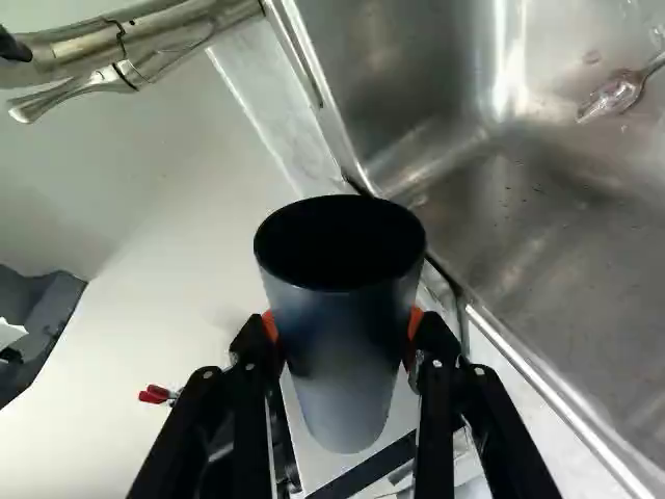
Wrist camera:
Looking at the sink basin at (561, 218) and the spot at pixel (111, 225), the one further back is the spot at pixel (111, 225).
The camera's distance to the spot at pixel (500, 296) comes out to 22.2 cm.
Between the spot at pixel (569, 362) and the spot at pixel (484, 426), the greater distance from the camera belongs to the spot at pixel (569, 362).
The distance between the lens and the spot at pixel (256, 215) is 50.6 cm.
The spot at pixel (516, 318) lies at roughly 20.6 cm from the camera.
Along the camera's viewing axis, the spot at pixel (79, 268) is 43.9 cm out.
